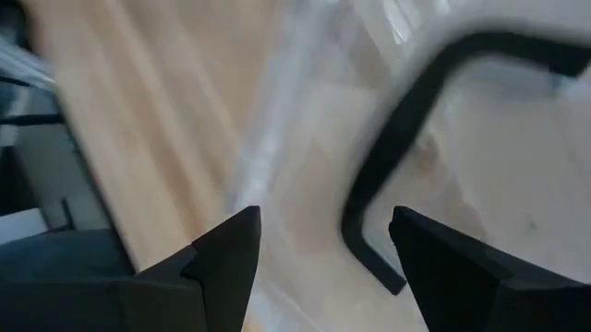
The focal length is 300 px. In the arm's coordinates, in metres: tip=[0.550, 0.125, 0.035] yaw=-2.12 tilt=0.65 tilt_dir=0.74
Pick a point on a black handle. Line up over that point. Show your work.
Black handle: at (405, 147)
Spot straight below the gripper: (366, 197)
Error right in the image ≈ 0.016 m
Error up in the image ≈ 0.024 m
Image right, in the arm's axes = (cos(yaw), sin(yaw)) = (cos(-2.12), sin(-2.12)) = (-0.522, -0.853)
Image up, in the arm's axes = (-sin(yaw), cos(yaw)) = (0.853, -0.522)
Move = error right * image right + error up * image up = 0.016 * (-0.522, -0.853) + 0.024 * (0.853, -0.522) = (0.012, -0.026) m
New position = tip + move = (0.550, 0.125) + (0.012, -0.026) = (0.562, 0.099) m
Length of the move = sqrt(0.012^2 + (-0.026)^2) = 0.029 m
Lined up to begin with (within 0.02 m)? 0.029 >= 0.02, so no
